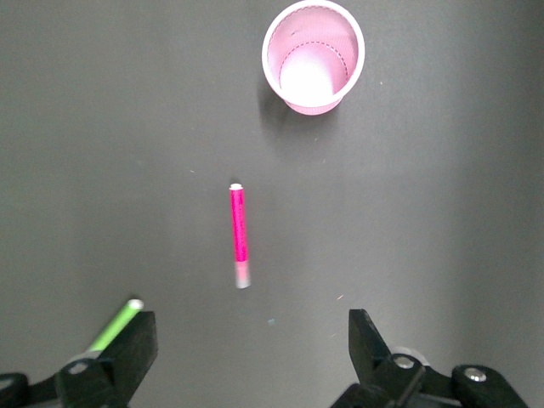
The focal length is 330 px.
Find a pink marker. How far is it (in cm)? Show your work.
Pixel: (236, 190)
Edge pixels: (236, 183), (243, 288)
Apparent size = √((243 − 236)² + (288 − 183)²) = 105 px
Actual size ≈ 13.6 cm
Depth = focal length × actual size / apparent size = 330 × 13.6 / 105 = 42.7 cm
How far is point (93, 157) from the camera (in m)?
0.42
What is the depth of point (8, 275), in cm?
46.7
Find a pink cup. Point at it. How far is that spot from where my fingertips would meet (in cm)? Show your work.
Where the fingertips would meet: pixel (253, 332), depth ≈ 16.4 cm
Pink cup: pixel (314, 42), depth ≈ 36.9 cm
Ahead = object depth − fingertip depth = 36.9 − 16.4 = 20.5 cm
Right of the fingertips ≈ 5.6 cm
Down from the fingertips ≈ -24.9 cm
Distance = √(ahead² + right² + down²) = √(20.5² + 5.6² + (-24.9)²) = 32.7 cm
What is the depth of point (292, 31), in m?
0.32
